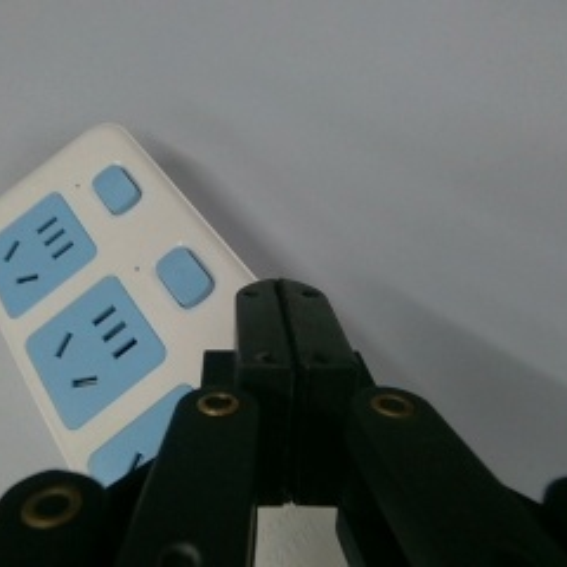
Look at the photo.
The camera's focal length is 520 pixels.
<question>Does the blue button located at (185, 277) measure less than 2.1 centimeters in width? Return a boolean.</question>
<answer>true</answer>
<question>The camera is staying still. Which way should the power strip move so it's centred from side to side in the photo?</question>
<answer>right</answer>
<question>left or right: which way must the blue button shift to be centred horizontally in the frame?</question>
<answer>right</answer>
